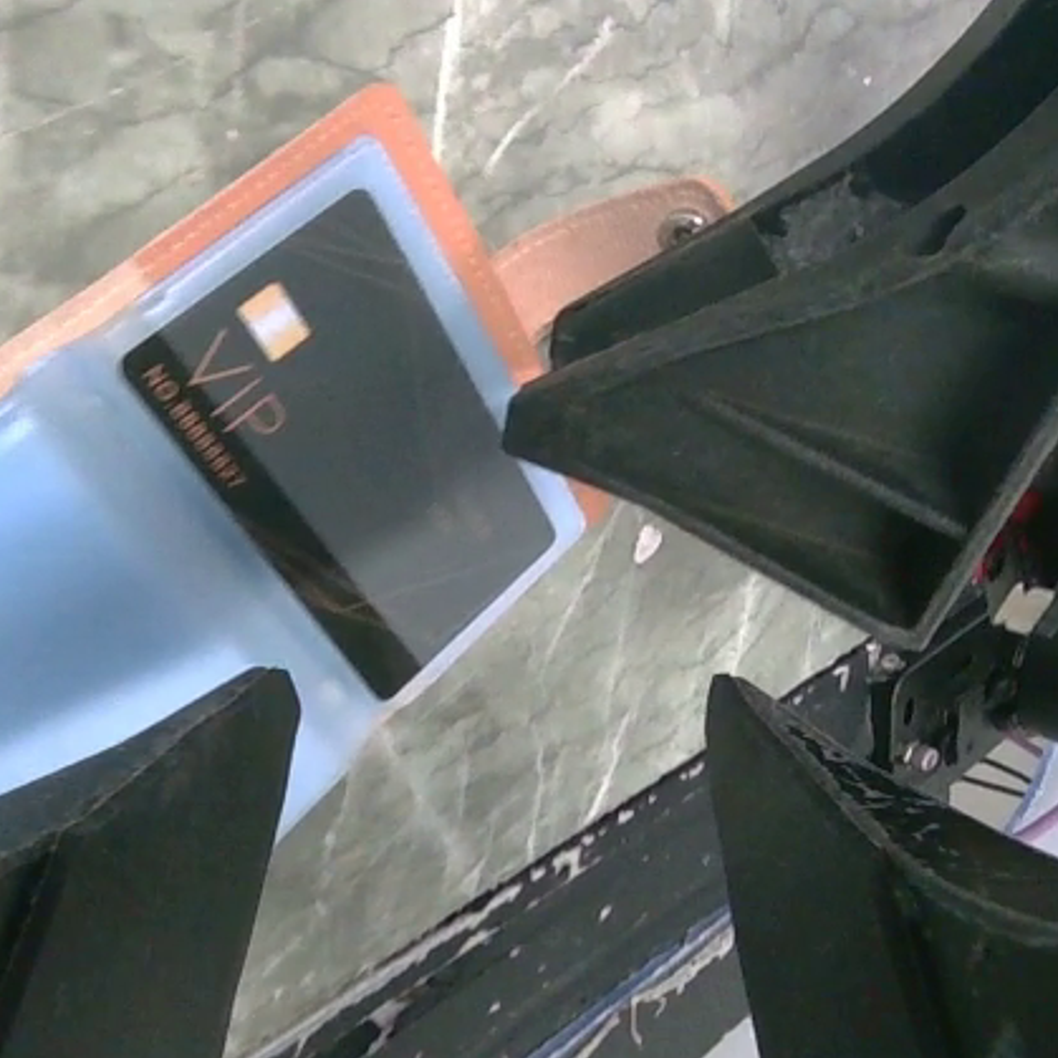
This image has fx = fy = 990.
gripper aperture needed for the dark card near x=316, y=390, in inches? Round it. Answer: 2 inches
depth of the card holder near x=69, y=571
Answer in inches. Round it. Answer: 6 inches
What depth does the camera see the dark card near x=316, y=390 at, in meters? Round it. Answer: 0.18 meters
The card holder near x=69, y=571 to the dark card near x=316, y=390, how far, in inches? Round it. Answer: 2 inches
